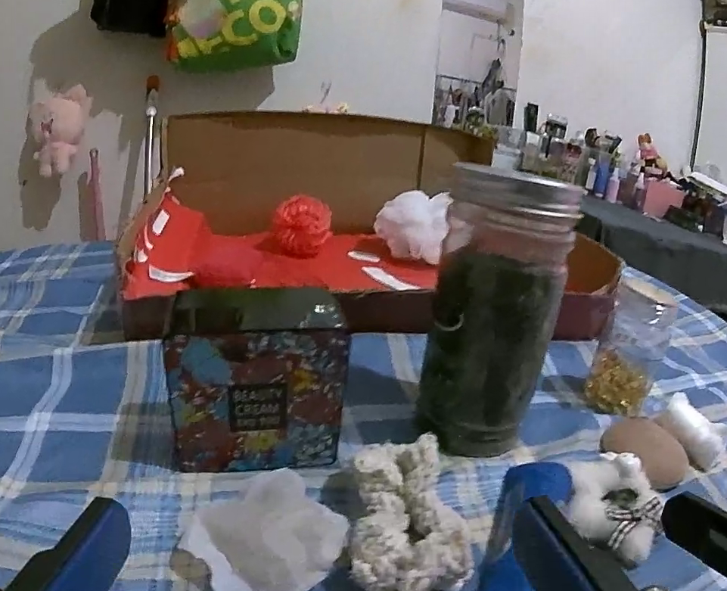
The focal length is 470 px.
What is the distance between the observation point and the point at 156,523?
14.2cm

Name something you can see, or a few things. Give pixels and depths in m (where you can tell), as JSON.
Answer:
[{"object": "tin", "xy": [255, 392], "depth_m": 0.167}, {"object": "crumpled white tissue", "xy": [264, 541], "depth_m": 0.131}, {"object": "knobbly cream knitted scrunchie", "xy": [406, 533]}]

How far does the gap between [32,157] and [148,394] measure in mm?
1284

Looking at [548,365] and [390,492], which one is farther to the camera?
[548,365]

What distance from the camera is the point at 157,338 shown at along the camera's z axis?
250 mm

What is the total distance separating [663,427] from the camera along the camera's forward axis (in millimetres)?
227

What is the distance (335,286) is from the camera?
373 mm

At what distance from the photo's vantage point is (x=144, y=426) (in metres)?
0.19

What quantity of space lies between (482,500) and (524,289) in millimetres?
89

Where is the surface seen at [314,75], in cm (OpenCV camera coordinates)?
(-12.6, -64.0, 122.9)

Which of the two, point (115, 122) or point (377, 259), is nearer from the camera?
point (377, 259)

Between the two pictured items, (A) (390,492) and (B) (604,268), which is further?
(B) (604,268)

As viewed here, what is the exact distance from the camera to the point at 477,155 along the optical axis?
1.730 feet

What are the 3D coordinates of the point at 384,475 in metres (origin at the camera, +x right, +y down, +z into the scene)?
(0.008, 0.064, 0.158)

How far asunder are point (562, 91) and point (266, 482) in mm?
1691

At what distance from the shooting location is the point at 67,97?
1014 mm

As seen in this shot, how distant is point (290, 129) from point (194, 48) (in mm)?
724

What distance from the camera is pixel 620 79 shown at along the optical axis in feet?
4.83
